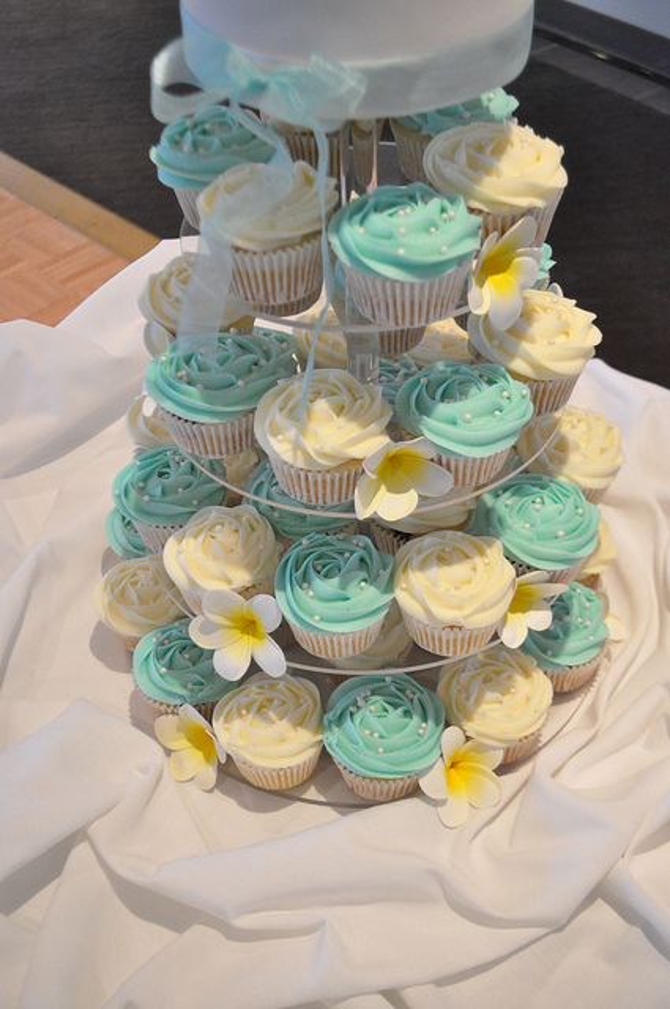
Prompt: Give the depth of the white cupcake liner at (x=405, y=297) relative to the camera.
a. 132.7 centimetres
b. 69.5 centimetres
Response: b

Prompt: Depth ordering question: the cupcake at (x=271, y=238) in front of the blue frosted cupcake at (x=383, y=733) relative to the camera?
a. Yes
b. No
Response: a

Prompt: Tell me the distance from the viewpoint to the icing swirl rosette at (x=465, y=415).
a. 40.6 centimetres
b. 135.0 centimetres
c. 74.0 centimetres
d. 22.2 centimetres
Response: c

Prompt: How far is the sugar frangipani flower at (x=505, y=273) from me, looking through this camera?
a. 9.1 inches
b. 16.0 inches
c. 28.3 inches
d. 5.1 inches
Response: c

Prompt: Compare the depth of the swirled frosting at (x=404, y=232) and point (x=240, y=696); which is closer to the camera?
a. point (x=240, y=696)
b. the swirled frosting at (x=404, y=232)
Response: b

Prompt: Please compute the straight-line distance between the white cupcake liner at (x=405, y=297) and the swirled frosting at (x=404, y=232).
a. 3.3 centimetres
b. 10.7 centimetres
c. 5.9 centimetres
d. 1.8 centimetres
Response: a

